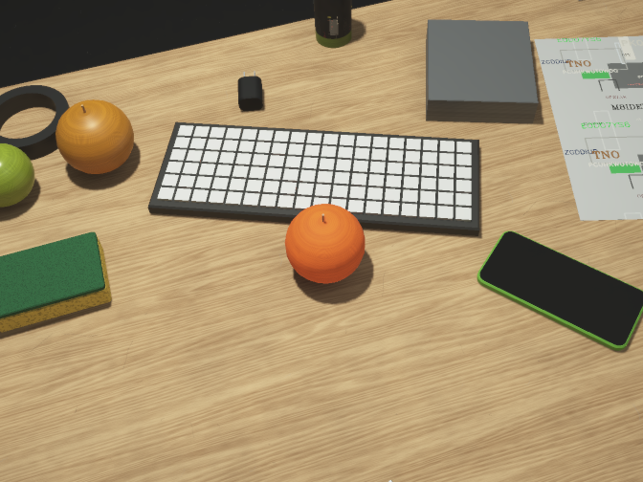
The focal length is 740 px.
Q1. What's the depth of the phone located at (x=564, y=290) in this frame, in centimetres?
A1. Maybe 72.7cm.

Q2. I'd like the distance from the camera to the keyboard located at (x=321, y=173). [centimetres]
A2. 81.7cm.

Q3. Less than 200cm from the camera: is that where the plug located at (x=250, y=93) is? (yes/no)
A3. Yes

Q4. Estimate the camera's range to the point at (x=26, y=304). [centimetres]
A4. The camera is 71.9cm from the point at (x=26, y=304).

